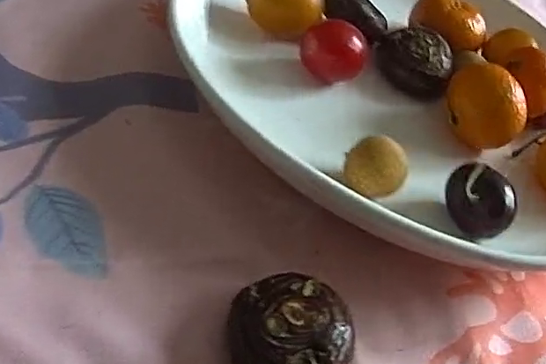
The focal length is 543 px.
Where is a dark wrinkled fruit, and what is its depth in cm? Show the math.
Pixel: (292, 337)
Edges: (228, 350), (352, 325)
Size in the image = √((352 - 228)² + (350 - 325)²) = 126 px
Physical size ≈ 3.8 cm
Depth = focal length · physical size / size in the image = 543 · 3.8 / 126 = 16.4 cm
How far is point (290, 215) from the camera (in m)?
0.203
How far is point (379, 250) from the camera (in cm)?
19.8
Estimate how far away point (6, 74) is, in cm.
23.6
